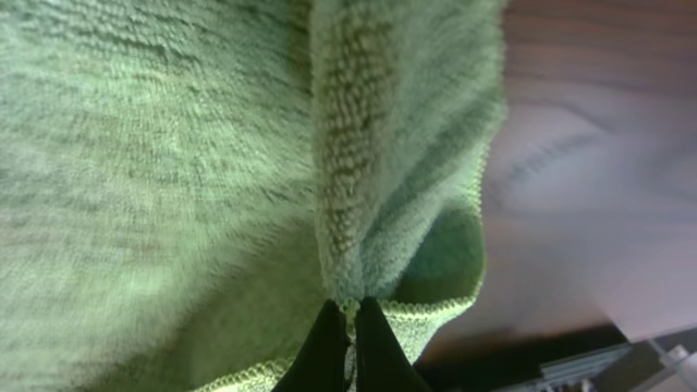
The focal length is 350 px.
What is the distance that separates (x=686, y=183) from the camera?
0.19 metres

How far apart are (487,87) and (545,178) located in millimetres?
65

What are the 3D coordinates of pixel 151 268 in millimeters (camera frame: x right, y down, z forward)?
(-71, 27, 129)

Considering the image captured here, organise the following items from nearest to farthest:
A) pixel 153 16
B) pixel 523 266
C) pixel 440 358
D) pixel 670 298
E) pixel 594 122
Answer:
pixel 153 16 → pixel 594 122 → pixel 523 266 → pixel 440 358 → pixel 670 298

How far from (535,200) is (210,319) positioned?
0.521ft

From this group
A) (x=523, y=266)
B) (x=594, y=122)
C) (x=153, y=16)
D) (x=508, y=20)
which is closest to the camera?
(x=153, y=16)

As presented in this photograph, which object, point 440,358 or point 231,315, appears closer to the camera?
point 231,315

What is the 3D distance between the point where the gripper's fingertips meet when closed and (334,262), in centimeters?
1.7

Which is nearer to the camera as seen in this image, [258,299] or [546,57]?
[546,57]

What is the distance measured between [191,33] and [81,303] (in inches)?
4.29

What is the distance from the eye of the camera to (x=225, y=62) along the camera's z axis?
0.09 m

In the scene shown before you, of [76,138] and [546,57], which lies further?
[546,57]

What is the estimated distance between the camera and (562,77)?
124 mm

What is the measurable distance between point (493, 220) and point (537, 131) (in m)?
0.05

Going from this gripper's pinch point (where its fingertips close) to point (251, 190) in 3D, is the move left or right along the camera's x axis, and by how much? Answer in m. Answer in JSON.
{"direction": "left", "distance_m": 0.032}

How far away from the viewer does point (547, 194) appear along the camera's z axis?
166mm

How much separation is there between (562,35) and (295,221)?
4.34 inches

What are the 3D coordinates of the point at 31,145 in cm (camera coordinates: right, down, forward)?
(-8.1, -1.3, 9.1)

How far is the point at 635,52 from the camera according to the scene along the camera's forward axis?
125mm

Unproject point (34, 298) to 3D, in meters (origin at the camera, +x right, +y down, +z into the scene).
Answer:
(-0.108, 0.036, 0.122)

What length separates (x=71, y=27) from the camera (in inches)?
3.06

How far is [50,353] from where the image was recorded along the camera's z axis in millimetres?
143

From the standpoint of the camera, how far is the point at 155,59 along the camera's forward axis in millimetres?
86

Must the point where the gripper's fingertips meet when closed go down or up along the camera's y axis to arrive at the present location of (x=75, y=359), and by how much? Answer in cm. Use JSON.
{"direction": "down", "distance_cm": 3.6}

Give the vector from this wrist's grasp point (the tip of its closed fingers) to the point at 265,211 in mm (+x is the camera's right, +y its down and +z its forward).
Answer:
(-29, -29, 33)

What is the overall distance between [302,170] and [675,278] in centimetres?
33.7

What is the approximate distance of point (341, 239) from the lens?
3.87 inches
